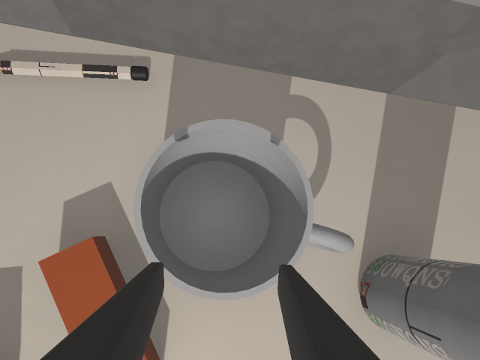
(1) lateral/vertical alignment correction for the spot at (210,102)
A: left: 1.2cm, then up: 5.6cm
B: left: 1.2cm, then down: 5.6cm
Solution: A
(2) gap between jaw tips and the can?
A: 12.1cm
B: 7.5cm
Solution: A
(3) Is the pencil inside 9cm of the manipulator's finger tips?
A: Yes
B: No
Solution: B
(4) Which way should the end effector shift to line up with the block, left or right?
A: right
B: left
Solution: B
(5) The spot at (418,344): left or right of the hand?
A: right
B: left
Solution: A
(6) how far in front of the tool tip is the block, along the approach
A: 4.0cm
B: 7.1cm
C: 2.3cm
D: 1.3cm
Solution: B
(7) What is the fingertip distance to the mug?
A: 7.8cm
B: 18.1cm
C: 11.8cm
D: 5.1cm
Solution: C
